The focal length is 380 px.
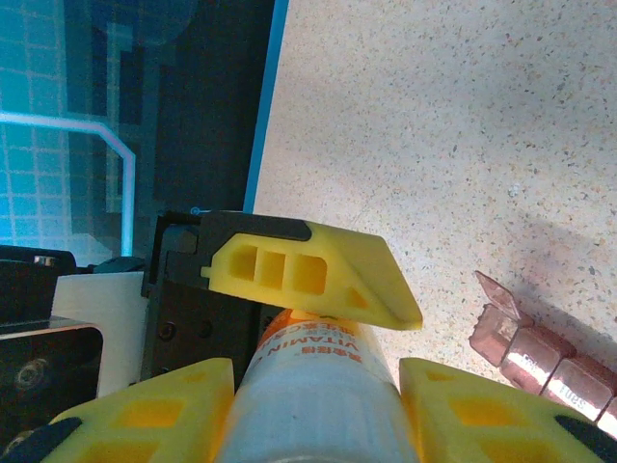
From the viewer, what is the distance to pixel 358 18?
423mm

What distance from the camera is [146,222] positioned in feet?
2.263

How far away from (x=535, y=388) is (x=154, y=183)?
63.0cm

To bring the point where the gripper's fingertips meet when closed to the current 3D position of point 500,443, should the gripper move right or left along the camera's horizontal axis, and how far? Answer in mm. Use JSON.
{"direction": "right", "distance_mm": 27}

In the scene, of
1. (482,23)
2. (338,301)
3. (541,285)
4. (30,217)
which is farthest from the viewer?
(30,217)

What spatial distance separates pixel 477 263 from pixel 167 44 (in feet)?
1.843

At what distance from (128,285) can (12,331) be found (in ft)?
0.162

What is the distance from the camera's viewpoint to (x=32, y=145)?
55.9 cm

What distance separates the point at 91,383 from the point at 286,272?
2.65 inches

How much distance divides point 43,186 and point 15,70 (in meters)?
0.167

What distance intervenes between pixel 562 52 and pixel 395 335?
266 mm

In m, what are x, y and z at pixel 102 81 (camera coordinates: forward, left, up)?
(0.567, 0.315, 0.234)

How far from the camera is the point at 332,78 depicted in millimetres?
471

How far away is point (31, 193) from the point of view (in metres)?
0.584

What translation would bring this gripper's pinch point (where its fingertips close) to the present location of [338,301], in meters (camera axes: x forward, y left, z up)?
(0.011, -0.007, 0.016)

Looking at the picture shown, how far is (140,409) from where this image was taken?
0.071m

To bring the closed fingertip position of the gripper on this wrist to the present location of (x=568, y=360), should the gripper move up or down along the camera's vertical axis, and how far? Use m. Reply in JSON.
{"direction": "down", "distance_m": 0.038}

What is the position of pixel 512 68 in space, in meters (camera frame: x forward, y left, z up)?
(0.268, -0.145, 0.119)

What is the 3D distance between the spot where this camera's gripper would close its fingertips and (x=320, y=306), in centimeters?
1.9

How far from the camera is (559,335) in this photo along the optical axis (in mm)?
241

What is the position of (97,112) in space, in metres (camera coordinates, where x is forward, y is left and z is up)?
(0.581, 0.330, 0.191)

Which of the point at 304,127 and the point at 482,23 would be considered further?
the point at 304,127

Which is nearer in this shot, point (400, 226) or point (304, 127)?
point (400, 226)

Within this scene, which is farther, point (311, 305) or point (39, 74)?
point (39, 74)

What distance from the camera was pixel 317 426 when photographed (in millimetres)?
64

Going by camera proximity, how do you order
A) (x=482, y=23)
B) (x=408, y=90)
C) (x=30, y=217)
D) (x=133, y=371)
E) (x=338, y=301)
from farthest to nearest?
(x=30, y=217) → (x=408, y=90) → (x=482, y=23) → (x=133, y=371) → (x=338, y=301)

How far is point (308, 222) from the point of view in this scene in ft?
0.383
